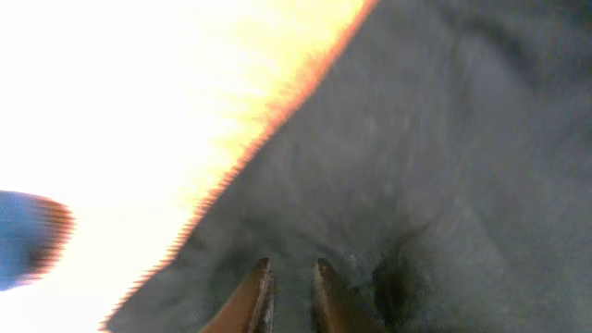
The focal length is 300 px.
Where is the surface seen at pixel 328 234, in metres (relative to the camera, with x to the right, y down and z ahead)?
(0.016, 0.034, 0.150)

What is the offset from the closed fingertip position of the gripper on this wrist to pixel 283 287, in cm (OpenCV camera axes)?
(-0.5, 2.1, 4.1)

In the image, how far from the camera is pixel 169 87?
0.442 ft

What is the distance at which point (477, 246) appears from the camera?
17.6 centimetres

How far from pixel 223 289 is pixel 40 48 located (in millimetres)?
124

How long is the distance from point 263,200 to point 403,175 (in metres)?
0.083

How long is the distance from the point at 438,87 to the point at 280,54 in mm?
106

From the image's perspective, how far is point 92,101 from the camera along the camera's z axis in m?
0.123

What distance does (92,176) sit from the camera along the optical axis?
118mm

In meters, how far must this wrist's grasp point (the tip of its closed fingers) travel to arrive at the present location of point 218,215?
0.051

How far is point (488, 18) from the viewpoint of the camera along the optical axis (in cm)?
21.5

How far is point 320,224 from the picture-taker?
0.490 feet

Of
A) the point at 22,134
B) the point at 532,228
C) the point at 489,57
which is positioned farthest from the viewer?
the point at 489,57

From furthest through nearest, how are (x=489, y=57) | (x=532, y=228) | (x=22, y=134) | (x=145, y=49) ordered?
1. (x=489, y=57)
2. (x=532, y=228)
3. (x=145, y=49)
4. (x=22, y=134)

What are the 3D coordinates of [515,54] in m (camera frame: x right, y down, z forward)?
(0.157, -0.081, 0.213)

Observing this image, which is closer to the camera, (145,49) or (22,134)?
(22,134)

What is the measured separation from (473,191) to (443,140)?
37 millimetres

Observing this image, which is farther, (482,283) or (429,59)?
(429,59)

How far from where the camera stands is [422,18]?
0.643 ft

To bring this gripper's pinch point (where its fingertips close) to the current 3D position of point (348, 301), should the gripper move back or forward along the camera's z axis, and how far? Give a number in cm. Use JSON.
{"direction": "back", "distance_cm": 2.9}

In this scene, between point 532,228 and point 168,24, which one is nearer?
point 168,24

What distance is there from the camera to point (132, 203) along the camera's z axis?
0.121 m

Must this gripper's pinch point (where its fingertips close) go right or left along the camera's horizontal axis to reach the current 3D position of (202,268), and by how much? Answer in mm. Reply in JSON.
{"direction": "left", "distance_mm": 39}

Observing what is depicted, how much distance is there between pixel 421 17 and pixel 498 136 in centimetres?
9.4

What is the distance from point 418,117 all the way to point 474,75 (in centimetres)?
5.9

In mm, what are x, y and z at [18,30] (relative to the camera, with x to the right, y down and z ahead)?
(-111, -54, 119)

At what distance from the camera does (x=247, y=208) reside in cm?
13.8
